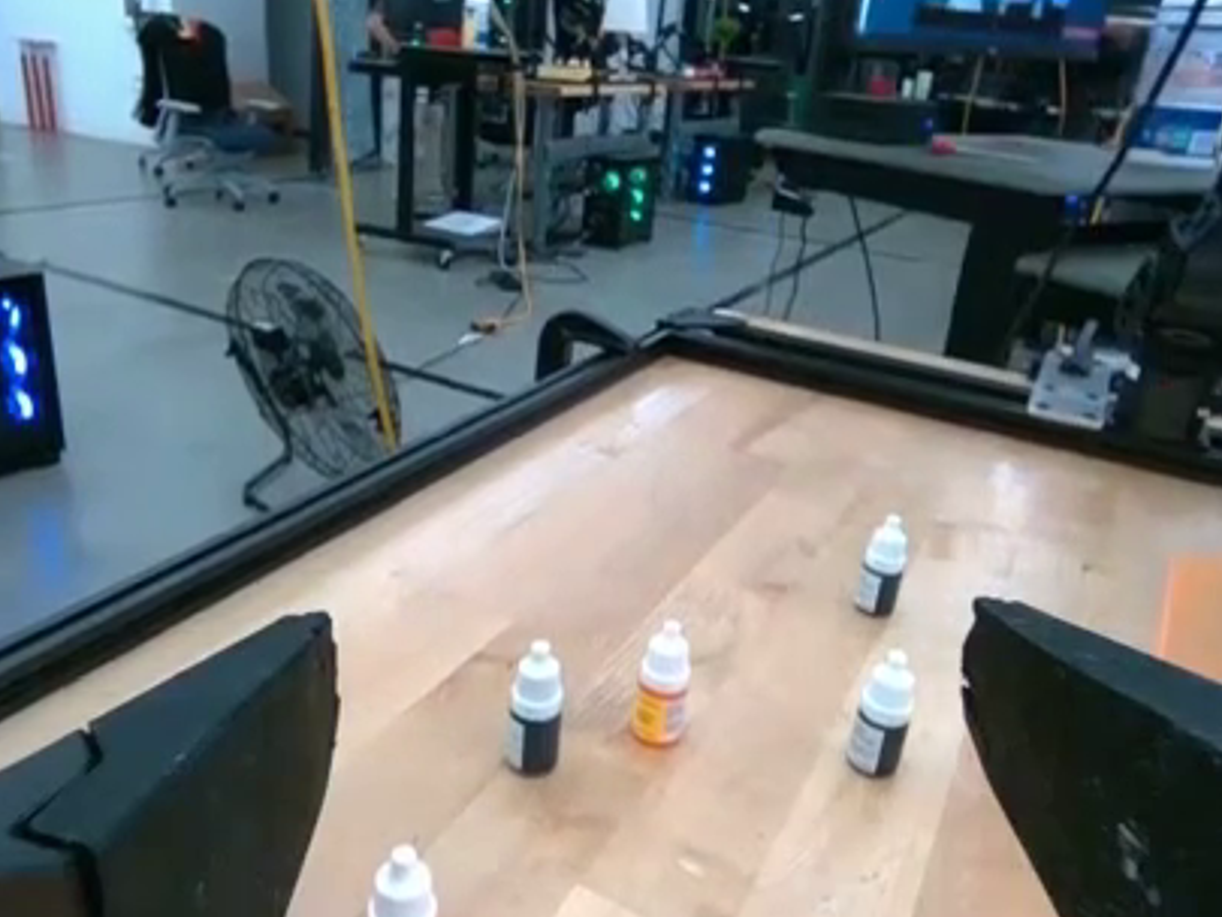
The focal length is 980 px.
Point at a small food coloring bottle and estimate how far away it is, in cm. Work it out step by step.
Pixel: (662, 665)
Opposite edges: (654, 746), (676, 621)
Size in the image = sqrt((676 - 654)^2 + (746 - 621)^2) = 127 px
Real size ≈ 4.8 cm
Distance from the camera = focal length * real size / size in the image = 980 * 4.8 / 127 = 37.0 cm
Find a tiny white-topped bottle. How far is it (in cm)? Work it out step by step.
Pixel: (885, 559)
Opposite edges: (873, 615), (894, 517)
Size in the image = sqrt((894 - 873)^2 + (615 - 517)^2) = 100 px
Real size ≈ 4.8 cm
Distance from the camera = focal length * real size / size in the image = 980 * 4.8 / 100 = 47.0 cm
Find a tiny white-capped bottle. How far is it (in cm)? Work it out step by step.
Pixel: (885, 710)
Opposite edges: (869, 773), (899, 653)
Size in the image = sqrt((899 - 869)^2 + (773 - 653)^2) = 124 px
Real size ≈ 4.7 cm
Distance from the camera = focal length * real size / size in the image = 980 * 4.7 / 124 = 37.1 cm
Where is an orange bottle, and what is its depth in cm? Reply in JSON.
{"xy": [402, 915], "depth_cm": 25.3}
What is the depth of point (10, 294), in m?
2.069
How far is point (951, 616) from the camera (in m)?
0.475
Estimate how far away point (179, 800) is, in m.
0.070
